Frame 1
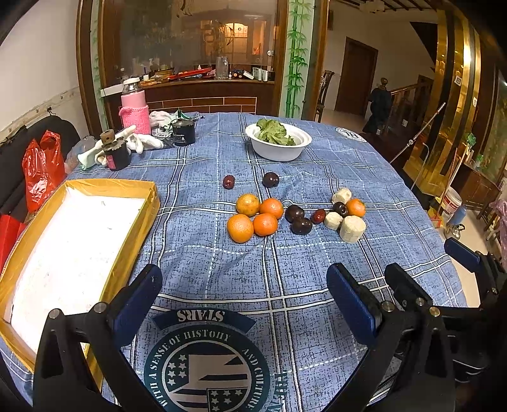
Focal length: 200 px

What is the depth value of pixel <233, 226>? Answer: Somewhere near 237 millimetres.
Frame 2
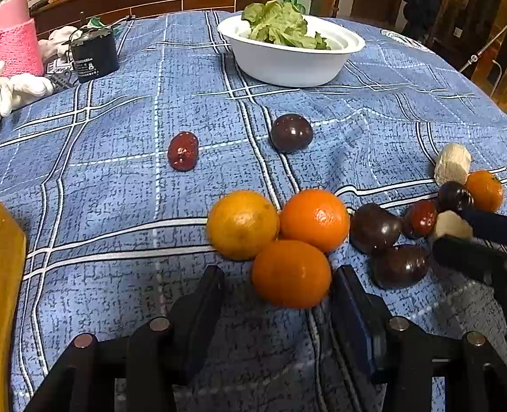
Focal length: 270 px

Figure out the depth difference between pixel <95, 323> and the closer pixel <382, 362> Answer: 44 millimetres behind.
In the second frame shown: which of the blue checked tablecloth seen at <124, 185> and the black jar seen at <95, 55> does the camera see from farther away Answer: The black jar.
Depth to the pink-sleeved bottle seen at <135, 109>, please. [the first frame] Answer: Maybe 401 millimetres.
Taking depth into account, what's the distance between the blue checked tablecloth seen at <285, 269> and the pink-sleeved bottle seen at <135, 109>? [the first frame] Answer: It comes to 497 millimetres.
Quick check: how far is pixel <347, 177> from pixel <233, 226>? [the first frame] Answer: Approximately 293 millimetres.
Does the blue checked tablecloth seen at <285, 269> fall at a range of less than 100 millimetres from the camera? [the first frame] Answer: No.
